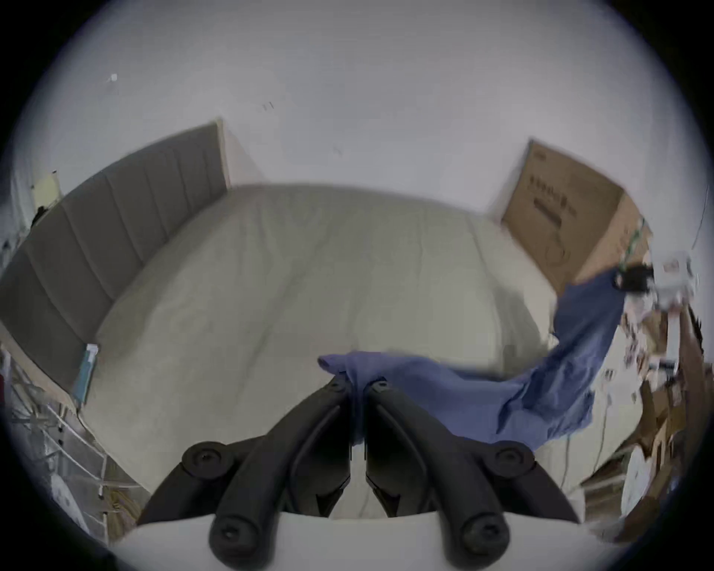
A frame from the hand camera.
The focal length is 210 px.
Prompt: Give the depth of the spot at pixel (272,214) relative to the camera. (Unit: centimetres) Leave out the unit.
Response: 69.0

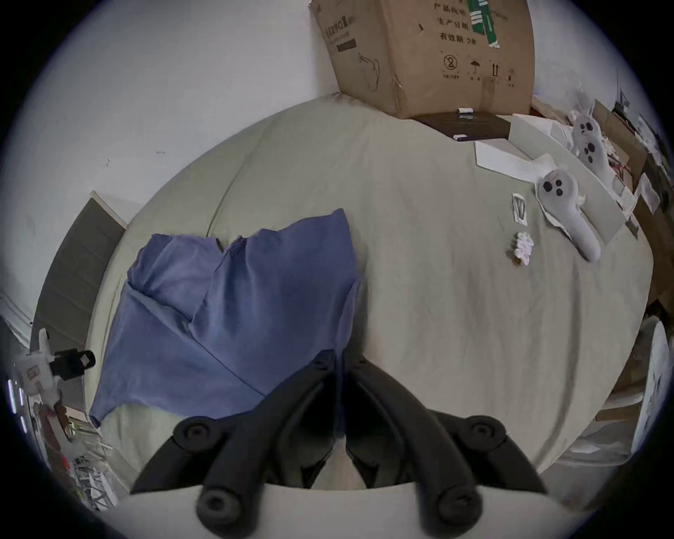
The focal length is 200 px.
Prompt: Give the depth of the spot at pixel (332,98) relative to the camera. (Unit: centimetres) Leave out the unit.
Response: 59.8

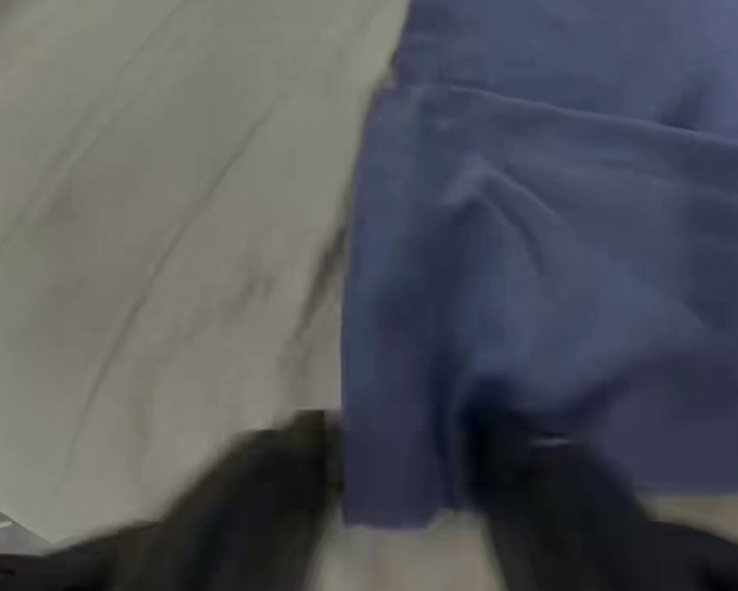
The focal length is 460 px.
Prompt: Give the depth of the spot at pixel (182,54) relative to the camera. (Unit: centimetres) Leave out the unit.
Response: 17.6

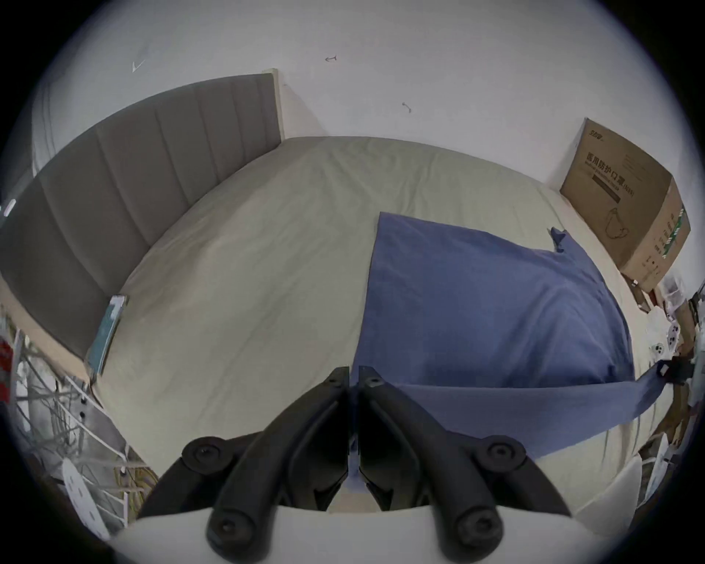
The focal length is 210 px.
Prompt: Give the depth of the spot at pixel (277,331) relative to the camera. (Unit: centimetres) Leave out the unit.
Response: 23.1

